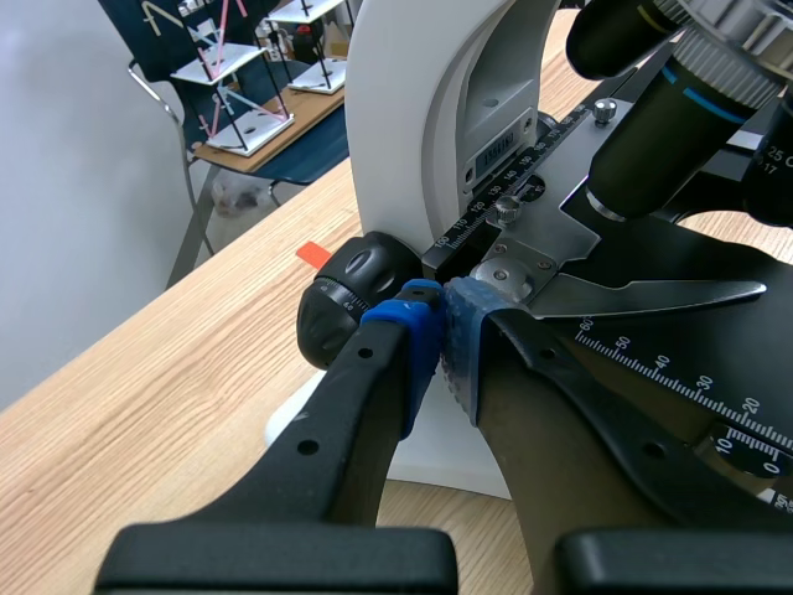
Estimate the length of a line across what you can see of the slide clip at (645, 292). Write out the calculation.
Actual size: about 5.8 cm
Edge pixels: (534, 296), (765, 289)
Size in the image = sqrt((765 - 534)^2 + (296 - 289)^2) = 231 px
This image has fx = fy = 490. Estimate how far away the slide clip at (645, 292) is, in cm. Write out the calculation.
Distance from the camera = focal length * actual size / size in the image = 490 * 5.8 / 231 = 12.3 cm
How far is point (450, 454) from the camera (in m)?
0.25
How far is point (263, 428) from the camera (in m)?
0.33
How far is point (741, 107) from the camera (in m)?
0.10
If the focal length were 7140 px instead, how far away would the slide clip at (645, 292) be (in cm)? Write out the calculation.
Distance from the camera = focal length * actual size / size in the image = 7140 * 5.8 / 231 = 179.3 cm
